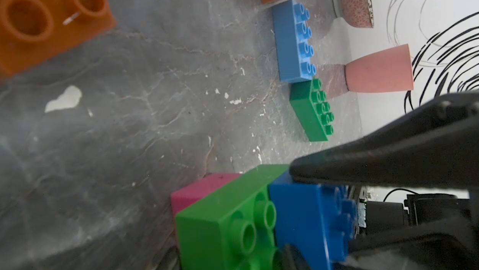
Which direction along each gripper axis, and how far, to get the fingertips on the long blue brick @ column 294, row 40 in centimetres? Leave out the unit. Count right and down and forward as positive.
[5.5, -3.6, 15.6]
Tell me how the hand must move, in its own frame, to be at the square green brick @ column 223, row 224. [centimetres] Leave out the unit. Positive means right and down and forward.
[-0.2, -2.4, -0.9]
Teleop check — nudging the hand 7 centimeters forward, would it still be short of the long green brick @ column 311, row 108? True or false?
true
The long green brick @ column 311, row 108 sideways from the fingers: how far in centimetres? Leave out the unit. Positive means right.
7.7
